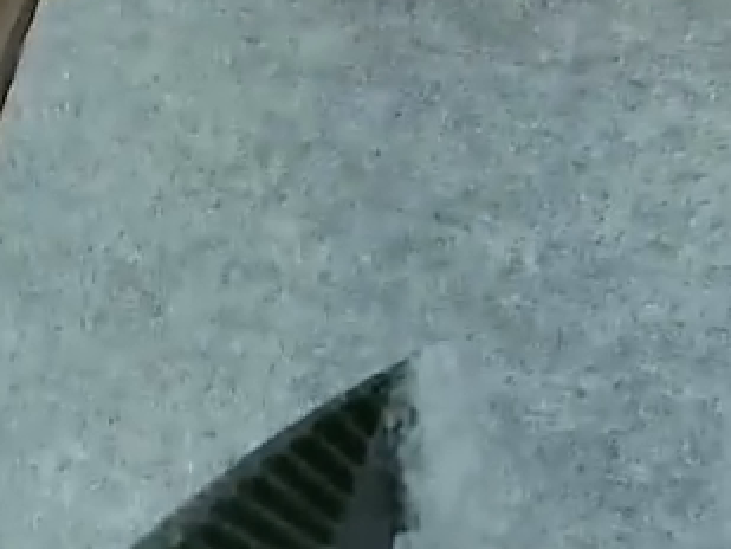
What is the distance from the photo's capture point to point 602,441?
0.808ft

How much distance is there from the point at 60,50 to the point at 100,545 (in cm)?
15.7

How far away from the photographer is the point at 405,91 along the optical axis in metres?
0.286

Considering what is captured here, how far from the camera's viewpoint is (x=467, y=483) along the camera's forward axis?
0.262 metres

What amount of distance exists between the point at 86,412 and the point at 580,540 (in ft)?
0.512

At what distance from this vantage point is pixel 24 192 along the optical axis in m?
0.354

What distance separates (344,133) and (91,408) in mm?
113

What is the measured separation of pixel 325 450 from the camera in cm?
11.9

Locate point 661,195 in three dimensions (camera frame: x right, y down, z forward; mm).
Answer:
(69, -19, 246)

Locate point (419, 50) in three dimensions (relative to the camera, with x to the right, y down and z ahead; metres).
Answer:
(0.015, -0.060, 0.285)

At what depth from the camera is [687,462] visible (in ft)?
0.773

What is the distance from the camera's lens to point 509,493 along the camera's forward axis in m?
0.256

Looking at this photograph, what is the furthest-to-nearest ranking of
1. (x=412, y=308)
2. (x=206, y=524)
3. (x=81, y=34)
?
1. (x=81, y=34)
2. (x=412, y=308)
3. (x=206, y=524)

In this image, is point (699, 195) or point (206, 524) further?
point (699, 195)

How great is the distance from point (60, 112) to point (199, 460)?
0.413 feet

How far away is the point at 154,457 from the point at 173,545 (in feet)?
0.704

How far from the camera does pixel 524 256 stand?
0.859ft

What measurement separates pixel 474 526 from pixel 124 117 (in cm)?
16.8

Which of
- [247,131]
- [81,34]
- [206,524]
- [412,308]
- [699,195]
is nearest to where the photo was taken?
[206,524]

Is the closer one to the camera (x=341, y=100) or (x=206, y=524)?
(x=206, y=524)

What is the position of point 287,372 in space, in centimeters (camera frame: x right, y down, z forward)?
(-2.1, 2.6, 29.2)

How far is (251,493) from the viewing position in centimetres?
11.1

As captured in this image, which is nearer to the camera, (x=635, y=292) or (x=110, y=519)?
(x=635, y=292)
